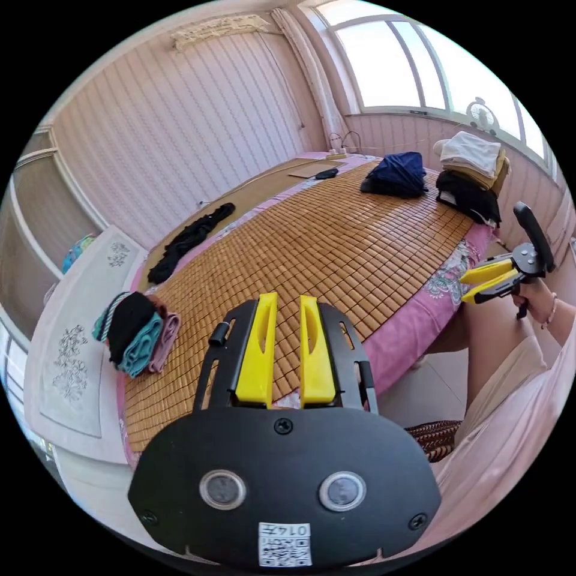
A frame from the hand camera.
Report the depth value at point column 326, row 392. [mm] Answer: Roughly 62 millimetres
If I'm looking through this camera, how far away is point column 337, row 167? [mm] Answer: Roughly 1111 millimetres
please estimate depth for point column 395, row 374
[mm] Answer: Roughly 328 millimetres
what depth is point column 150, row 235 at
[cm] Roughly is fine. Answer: Roughly 154 centimetres
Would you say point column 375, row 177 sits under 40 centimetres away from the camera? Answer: No
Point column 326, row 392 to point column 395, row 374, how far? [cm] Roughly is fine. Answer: Roughly 38 centimetres
